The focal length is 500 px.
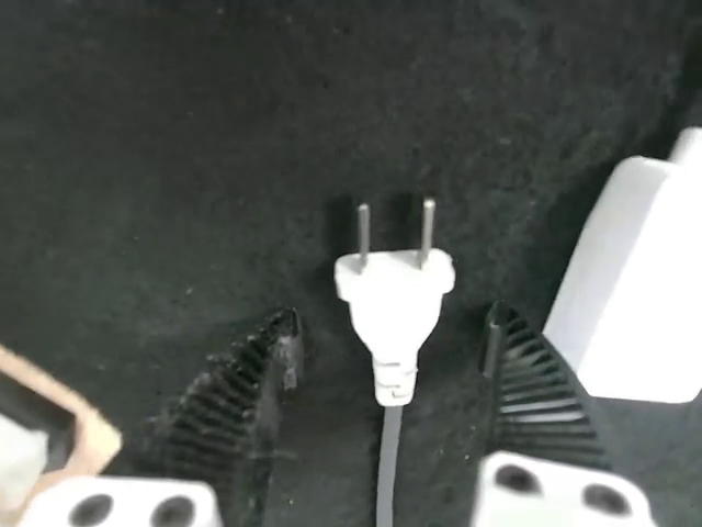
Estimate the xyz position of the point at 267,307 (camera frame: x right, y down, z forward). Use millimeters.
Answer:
(-18, 12, 116)

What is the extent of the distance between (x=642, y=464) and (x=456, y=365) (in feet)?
0.235

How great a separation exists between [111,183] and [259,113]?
1.32 inches

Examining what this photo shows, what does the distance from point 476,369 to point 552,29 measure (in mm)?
80

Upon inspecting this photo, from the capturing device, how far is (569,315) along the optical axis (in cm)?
11.1

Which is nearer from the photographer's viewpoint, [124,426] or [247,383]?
[247,383]

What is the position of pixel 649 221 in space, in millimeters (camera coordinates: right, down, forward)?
(57, -7, 94)

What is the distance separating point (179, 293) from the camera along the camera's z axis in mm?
113

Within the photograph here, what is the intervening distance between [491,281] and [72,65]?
9.7 cm

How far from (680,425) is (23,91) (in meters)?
0.181

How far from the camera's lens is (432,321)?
11.1cm

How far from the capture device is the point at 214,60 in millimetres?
93

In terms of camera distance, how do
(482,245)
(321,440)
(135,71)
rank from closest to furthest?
(135,71)
(482,245)
(321,440)

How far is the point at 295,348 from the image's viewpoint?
4.48 inches

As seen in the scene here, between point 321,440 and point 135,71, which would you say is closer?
point 135,71

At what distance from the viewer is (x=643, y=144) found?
106 millimetres

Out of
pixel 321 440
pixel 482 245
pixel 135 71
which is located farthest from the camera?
pixel 321 440

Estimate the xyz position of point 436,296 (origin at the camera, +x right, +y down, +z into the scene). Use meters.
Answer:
(0.020, 0.009, 0.108)

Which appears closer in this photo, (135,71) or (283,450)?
(135,71)

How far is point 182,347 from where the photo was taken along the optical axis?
0.119 metres

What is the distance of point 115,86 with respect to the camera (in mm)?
93

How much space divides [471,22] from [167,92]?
2.30 inches

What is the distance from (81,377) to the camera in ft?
0.394
